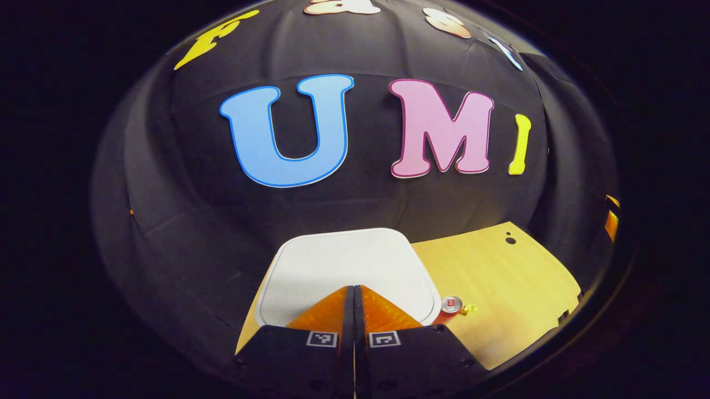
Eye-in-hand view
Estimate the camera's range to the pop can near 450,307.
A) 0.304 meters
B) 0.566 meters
A) 0.304 meters
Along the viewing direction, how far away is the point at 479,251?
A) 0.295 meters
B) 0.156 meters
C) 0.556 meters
C) 0.556 meters
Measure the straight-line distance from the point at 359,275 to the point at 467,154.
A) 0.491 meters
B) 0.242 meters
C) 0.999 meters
A) 0.491 meters
